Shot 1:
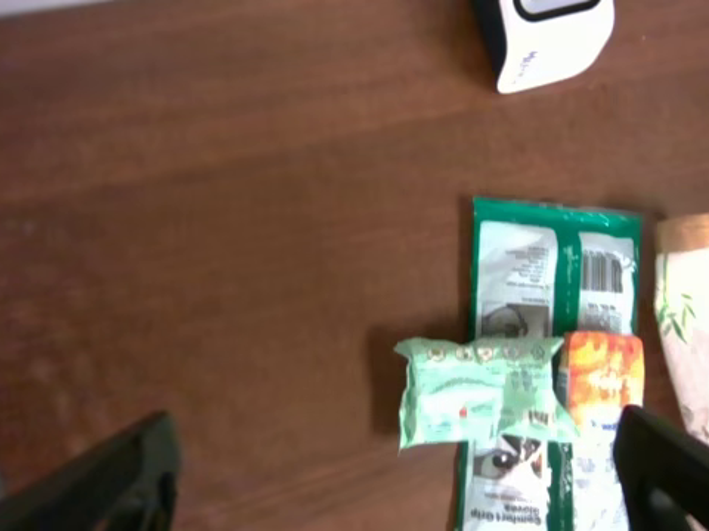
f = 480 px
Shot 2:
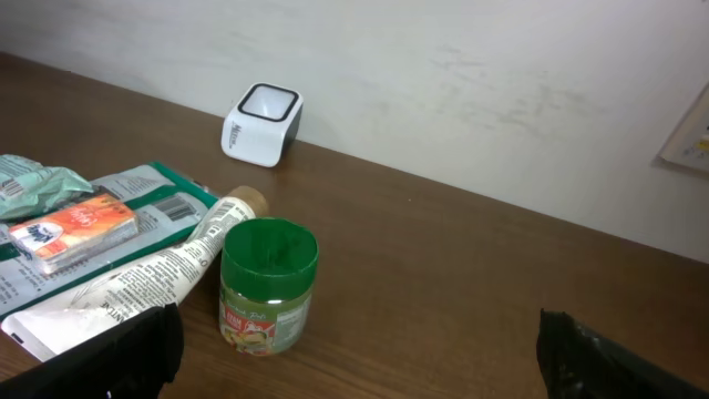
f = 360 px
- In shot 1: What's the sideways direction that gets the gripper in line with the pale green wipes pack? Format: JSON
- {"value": "right"}
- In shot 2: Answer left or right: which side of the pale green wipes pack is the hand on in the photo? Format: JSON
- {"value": "right"}
